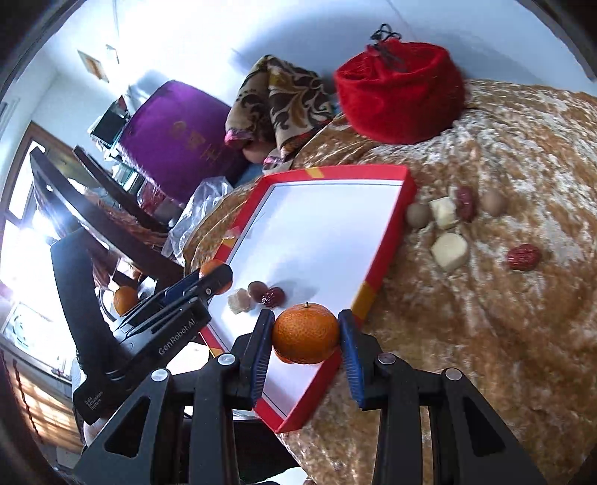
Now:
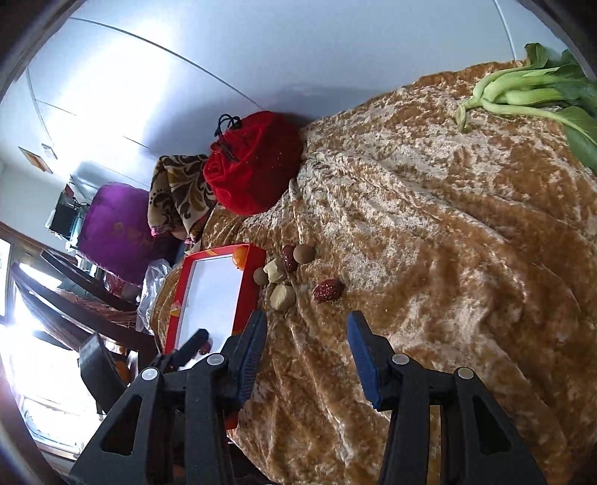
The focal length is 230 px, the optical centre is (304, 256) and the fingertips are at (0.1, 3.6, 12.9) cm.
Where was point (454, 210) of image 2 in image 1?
out of view
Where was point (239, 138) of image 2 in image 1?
[408, 50]
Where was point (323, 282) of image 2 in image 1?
[520, 246]
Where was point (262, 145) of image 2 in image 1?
[440, 68]
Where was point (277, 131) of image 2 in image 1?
[450, 65]
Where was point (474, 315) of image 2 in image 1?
out of view
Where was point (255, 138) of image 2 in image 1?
[430, 57]
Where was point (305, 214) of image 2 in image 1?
[489, 159]
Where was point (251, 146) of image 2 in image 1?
[428, 62]
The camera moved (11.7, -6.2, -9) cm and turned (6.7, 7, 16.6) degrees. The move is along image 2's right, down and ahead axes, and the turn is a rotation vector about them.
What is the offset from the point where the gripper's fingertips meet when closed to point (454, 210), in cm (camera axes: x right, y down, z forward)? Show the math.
Match in image 1: out of view, so can't triangulate
Depth ≈ 13.8 cm
Right of the camera ≈ 10.8 cm
Down from the camera ≈ -3.3 cm
Offset = (right, down, depth) − fingertips = (10.8, -3.3, 13.8) − (0.1, 3.6, 12.9) = (10.7, -6.9, 0.9) cm
Would the fingertips close on that exact spot? no
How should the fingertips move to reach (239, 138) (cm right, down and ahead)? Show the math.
Match in image 1: (408, 50)
Lens distortion: too large to triangulate
Depth ≈ 27.9 cm
Right of the camera ≈ -9.0 cm
Down from the camera ≈ -16.3 cm
Offset = (right, down, depth) − fingertips = (-9.0, -16.3, 27.9) − (0.1, 3.6, 12.9) = (-9.1, -19.9, 15.0) cm
Would the fingertips close on that exact spot? no
